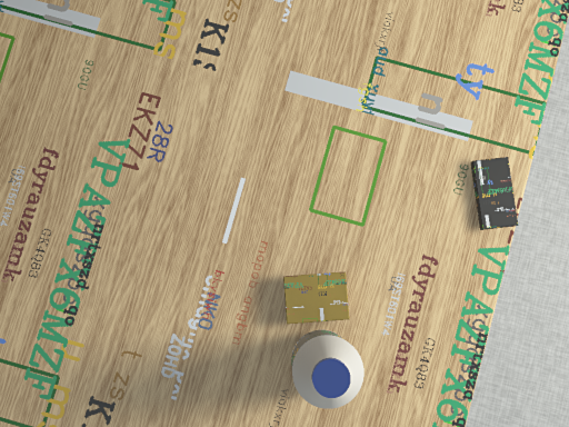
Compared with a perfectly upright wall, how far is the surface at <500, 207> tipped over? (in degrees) 90
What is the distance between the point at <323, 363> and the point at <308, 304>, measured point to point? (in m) 0.138
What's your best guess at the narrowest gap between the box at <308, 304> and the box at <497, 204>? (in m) 0.143
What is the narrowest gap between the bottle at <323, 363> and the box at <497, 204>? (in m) 0.174
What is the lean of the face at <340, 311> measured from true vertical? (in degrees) 90
